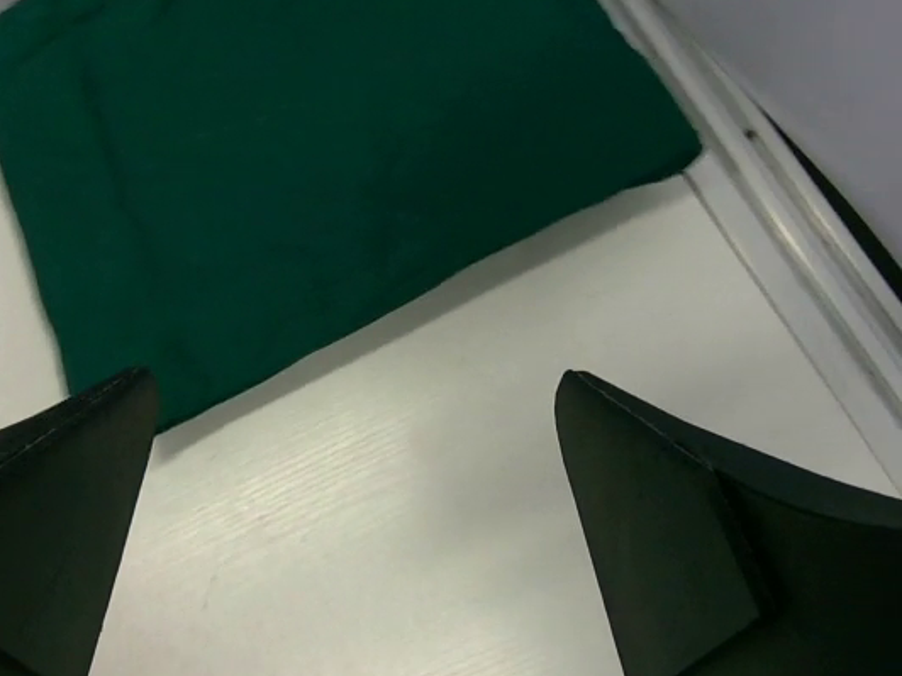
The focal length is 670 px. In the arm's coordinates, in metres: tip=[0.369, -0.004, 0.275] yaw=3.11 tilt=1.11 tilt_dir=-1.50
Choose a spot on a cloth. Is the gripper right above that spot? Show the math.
Cloth: at (304, 99)
Where the gripper would land: (439, 419)
Error right in the image ~ -0.071 m
Error up in the image ~ 0.185 m
Image right, in the arm's axes = (cos(yaw), sin(yaw)) = (cos(3.11), sin(3.11)) = (-1.000, 0.032)
Image up, in the arm's axes = (-sin(yaw), cos(yaw)) = (-0.032, -1.000)
Move = error right * image right + error up * image up = -0.071 * (-1.000, 0.032) + 0.185 * (-0.032, -1.000) = (0.065, -0.187) m
Goal = tip + move = (0.369, -0.004) + (0.065, -0.187) = (0.434, -0.191) m
Distance to move = sqrt(0.065**2 + (-0.187)**2) = 0.198 m
Lined up (within 0.02 m)? 0.198 >= 0.02, so no
